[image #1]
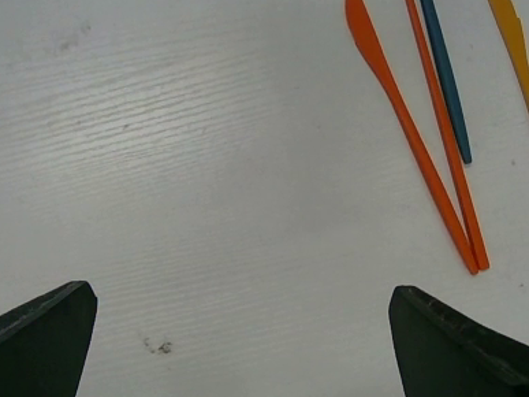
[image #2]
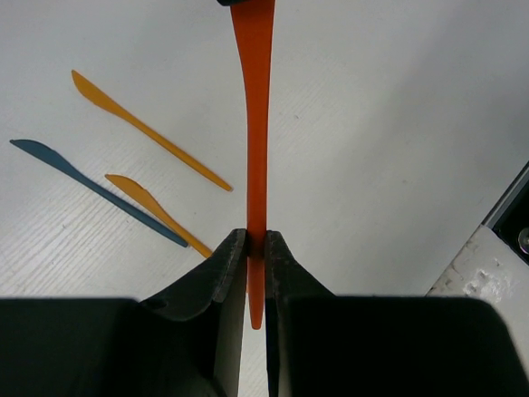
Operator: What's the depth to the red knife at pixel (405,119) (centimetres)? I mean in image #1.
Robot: 31.5 centimeters.
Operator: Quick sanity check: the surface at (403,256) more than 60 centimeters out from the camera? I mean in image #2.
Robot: Nope.
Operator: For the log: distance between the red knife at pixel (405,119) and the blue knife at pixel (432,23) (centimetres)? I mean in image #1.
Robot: 6.0 centimeters.
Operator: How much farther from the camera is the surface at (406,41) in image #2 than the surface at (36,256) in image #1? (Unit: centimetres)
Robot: 8.2 centimeters.
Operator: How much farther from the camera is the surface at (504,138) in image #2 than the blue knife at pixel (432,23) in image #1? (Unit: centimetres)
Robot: 6.2 centimeters.
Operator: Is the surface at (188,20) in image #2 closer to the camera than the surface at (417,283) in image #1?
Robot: Nope.
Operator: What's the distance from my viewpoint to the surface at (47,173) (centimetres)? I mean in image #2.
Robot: 32.5 centimeters.
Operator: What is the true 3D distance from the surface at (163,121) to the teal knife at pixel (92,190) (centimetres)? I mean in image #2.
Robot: 9.2 centimeters.
